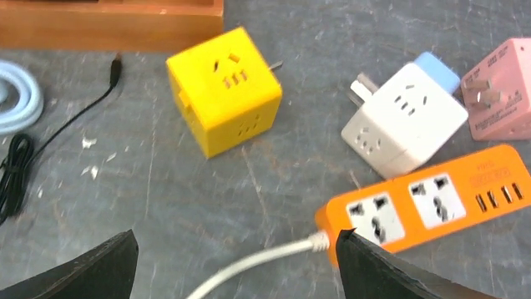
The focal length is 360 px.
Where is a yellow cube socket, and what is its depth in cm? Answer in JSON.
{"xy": [225, 88], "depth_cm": 23.6}
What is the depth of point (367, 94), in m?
0.265
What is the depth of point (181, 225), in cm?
27.2
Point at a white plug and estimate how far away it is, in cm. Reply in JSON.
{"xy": [410, 115], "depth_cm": 24.3}
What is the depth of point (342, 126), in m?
0.300
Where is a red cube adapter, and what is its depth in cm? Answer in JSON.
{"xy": [528, 88], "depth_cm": 25.2}
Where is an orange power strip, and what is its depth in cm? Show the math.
Position in the image: (412, 209)
Endpoints: (416, 172), (436, 237)
Size in the image = sqrt((436 - 416)^2 + (237 - 172)^2) = 68 px
Actual size ≈ 4.8 cm
Depth = focal length * actual size / size in the image = 360 * 4.8 / 68 = 25.4 cm
